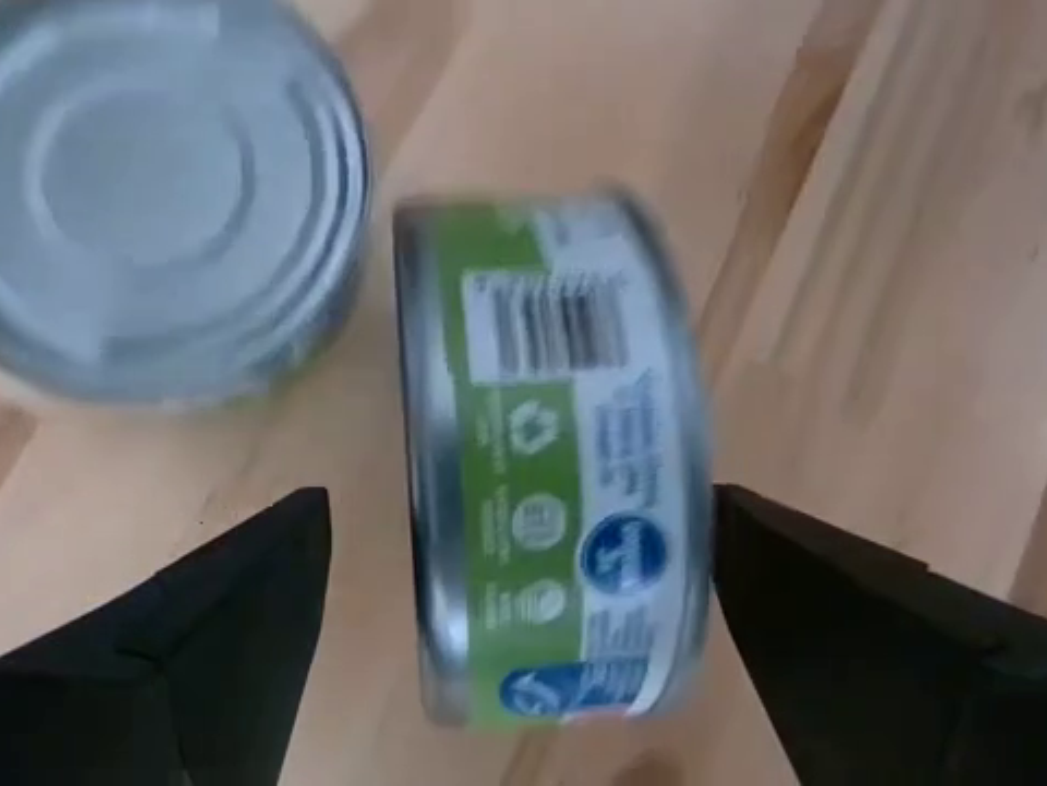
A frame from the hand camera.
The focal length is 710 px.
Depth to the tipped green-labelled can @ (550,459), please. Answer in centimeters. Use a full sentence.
The tipped green-labelled can @ (550,459) appears at a camera distance of 7.8 cm.
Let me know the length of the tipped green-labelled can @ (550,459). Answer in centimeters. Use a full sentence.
The estimated length of the tipped green-labelled can @ (550,459) is 6.6 cm.
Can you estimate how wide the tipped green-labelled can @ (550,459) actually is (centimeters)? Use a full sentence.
Width-wise, the tipped green-labelled can @ (550,459) comes in at 3.4 cm.
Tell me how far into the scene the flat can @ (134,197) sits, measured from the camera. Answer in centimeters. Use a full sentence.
The estimated depth of the flat can @ (134,197) from the camera is 13.1 cm.
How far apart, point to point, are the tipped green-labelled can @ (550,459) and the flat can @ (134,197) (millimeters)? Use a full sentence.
From the tipped green-labelled can @ (550,459) to the flat can @ (134,197) it is 99 mm.
